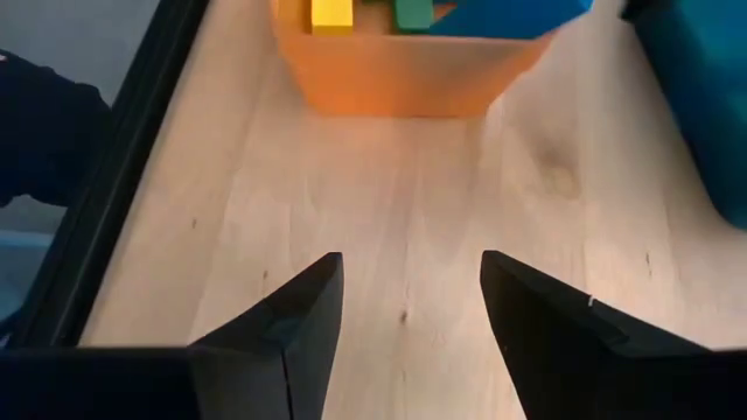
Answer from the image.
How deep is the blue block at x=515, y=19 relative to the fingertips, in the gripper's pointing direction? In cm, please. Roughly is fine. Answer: 8cm
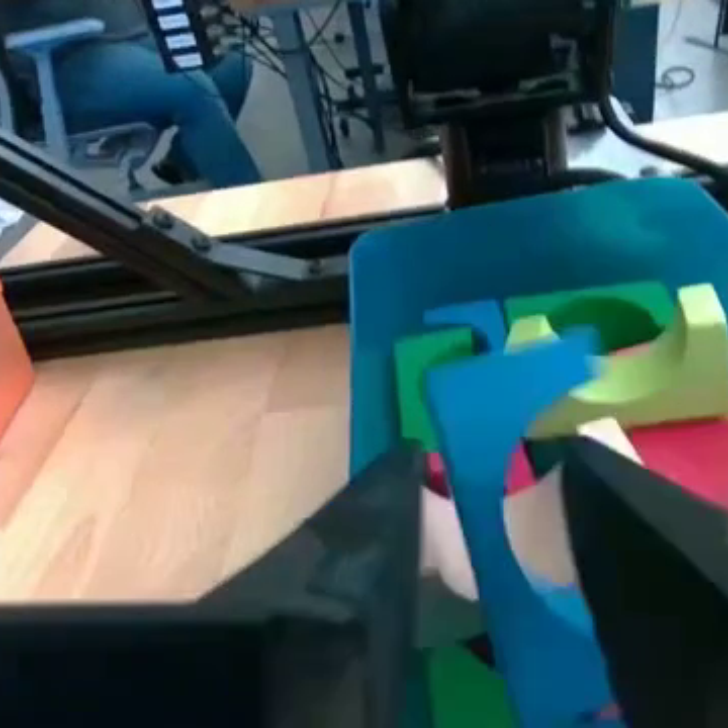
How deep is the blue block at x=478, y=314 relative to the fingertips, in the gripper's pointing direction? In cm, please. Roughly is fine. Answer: 14cm
